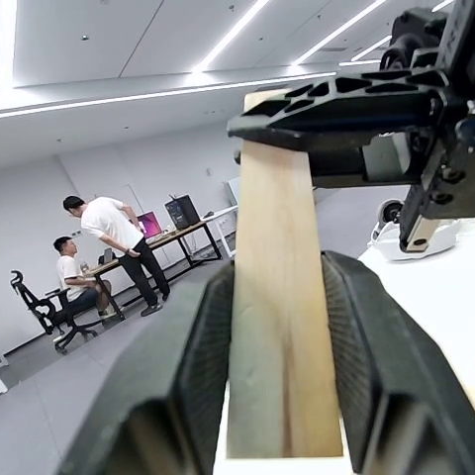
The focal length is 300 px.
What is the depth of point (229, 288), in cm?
8.4
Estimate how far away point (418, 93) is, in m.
0.114
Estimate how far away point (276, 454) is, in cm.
7.2
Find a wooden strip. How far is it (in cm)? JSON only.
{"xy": [282, 401], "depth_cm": 7.6}
